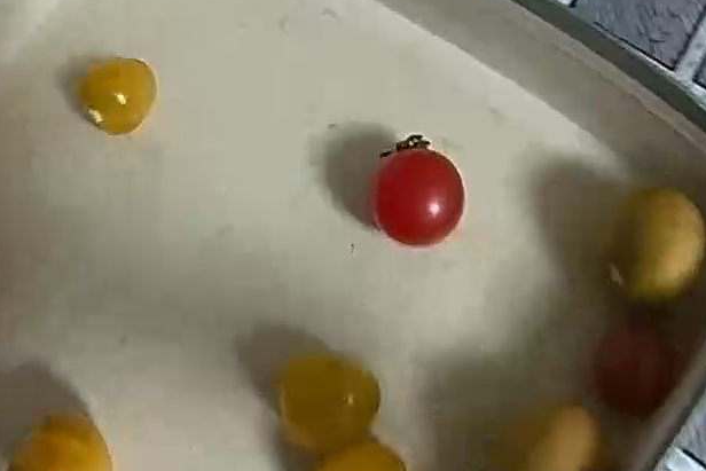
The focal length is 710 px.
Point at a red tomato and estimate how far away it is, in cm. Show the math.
Location: (418, 196)
Endpoints: (379, 166), (454, 227)
Span in the image = sqrt((454 - 379)^2 + (227 - 166)^2) = 97 px
True span: about 2.1 cm
Distance = focal length * true span / span in the image = 710 * 2.1 / 97 = 15.4 cm
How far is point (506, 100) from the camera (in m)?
0.165
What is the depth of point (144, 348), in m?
0.169
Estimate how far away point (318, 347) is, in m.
0.162
